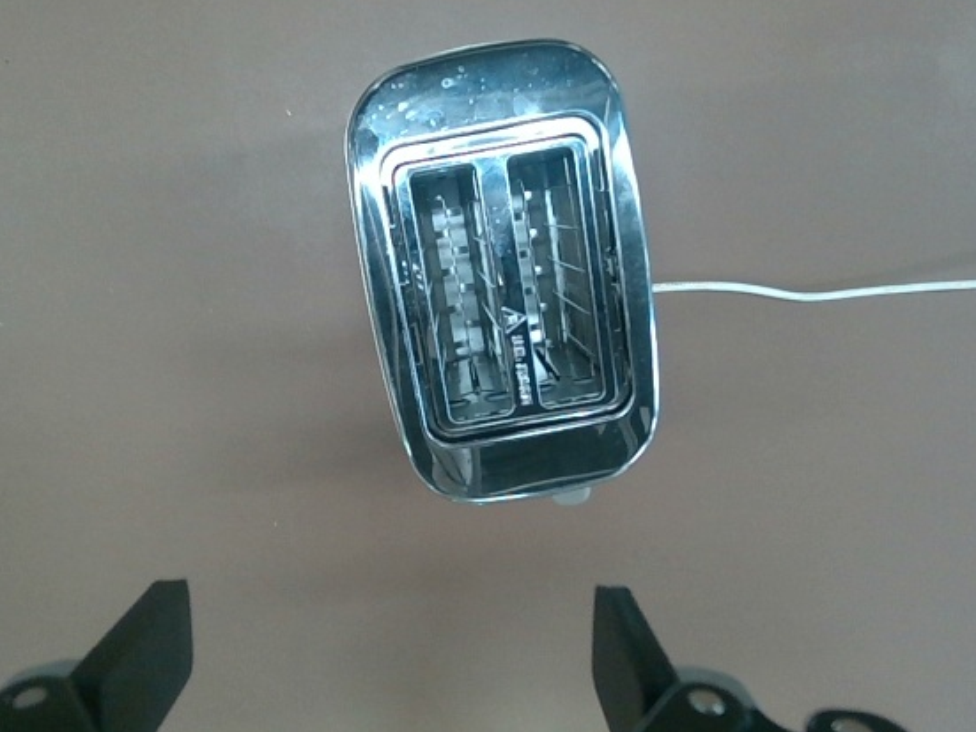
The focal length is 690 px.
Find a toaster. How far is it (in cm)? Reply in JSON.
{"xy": [502, 277], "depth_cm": 37.5}
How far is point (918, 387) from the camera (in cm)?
58.0
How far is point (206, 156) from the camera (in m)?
0.532
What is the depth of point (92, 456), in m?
0.578
